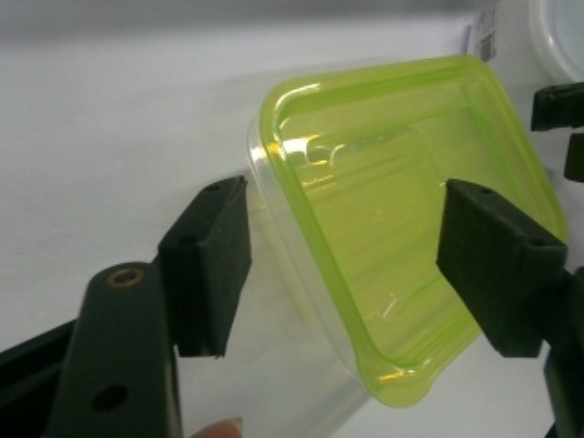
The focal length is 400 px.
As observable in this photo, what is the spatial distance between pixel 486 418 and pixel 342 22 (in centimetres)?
23.2

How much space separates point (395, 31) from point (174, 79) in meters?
0.156

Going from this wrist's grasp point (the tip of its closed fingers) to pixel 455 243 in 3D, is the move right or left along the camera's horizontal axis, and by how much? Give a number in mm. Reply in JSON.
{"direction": "right", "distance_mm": 26}

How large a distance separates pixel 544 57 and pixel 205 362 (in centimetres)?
23.2

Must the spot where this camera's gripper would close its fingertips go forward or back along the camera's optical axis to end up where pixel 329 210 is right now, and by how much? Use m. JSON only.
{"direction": "forward", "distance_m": 0.074}

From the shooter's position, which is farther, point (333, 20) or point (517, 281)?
point (333, 20)

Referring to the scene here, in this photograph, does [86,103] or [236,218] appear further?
[86,103]

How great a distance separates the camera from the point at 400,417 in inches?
6.80

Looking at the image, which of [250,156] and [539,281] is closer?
[539,281]

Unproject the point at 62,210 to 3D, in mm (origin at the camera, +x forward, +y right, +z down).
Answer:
(136, -76, -3)

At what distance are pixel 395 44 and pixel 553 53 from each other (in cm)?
9.1

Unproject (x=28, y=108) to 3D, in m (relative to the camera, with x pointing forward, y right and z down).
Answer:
(0.139, -0.089, -0.038)

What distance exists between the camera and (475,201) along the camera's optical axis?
0.095 metres

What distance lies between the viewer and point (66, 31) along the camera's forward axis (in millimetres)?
153

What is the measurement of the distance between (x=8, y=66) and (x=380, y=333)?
177mm

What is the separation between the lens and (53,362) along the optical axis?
7.0cm

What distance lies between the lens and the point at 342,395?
16.3 centimetres

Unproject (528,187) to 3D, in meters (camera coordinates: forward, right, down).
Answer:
(0.197, 0.123, -0.017)

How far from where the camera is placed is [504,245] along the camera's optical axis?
8.2cm

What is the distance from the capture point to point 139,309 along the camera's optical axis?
6.7 centimetres

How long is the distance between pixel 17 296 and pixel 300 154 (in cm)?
12.0

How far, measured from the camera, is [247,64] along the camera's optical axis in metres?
0.188

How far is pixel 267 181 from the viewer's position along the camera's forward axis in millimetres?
168

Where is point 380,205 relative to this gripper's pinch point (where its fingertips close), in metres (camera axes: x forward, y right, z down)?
(0.089, 0.028, -0.013)

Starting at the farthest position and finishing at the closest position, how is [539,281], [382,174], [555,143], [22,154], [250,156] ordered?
[555,143] > [382,174] > [250,156] > [22,154] > [539,281]

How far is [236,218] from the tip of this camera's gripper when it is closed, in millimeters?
34

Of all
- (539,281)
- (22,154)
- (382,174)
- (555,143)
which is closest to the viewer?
(539,281)
